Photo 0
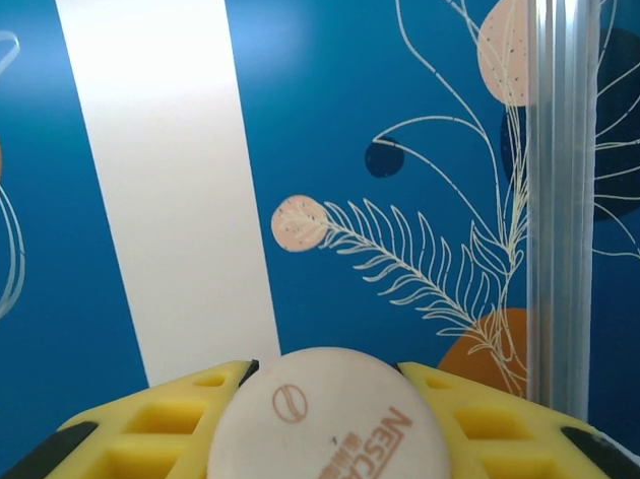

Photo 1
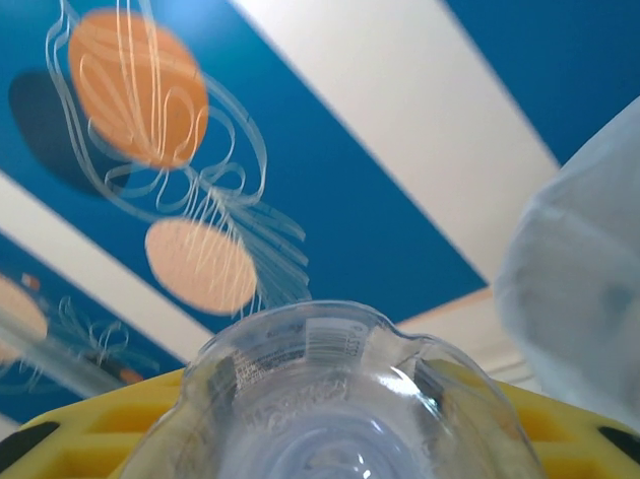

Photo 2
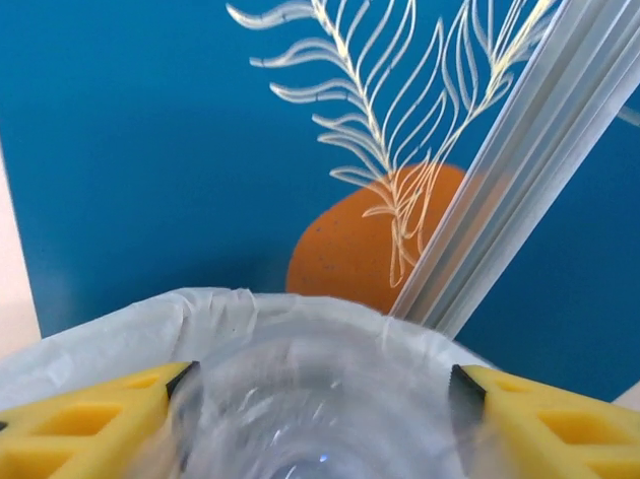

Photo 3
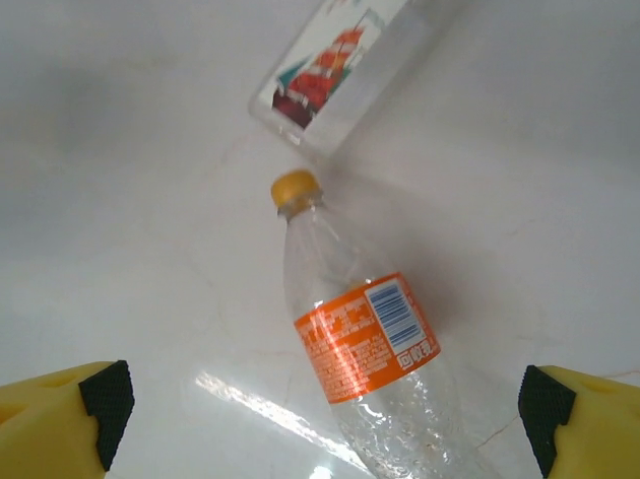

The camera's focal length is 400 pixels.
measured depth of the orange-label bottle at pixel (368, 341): 19.8 centimetres
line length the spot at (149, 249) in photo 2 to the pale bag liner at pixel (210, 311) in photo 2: 8.2 centimetres
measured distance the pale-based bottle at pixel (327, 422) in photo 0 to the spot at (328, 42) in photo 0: 32.6 centimetres
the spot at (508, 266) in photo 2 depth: 27.0 centimetres
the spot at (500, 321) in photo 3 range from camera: 24.0 centimetres
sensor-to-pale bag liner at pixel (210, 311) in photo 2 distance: 16.1 centimetres
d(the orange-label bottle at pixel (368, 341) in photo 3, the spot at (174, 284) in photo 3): 19.0 centimetres
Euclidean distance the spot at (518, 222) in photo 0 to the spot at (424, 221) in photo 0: 9.7 centimetres
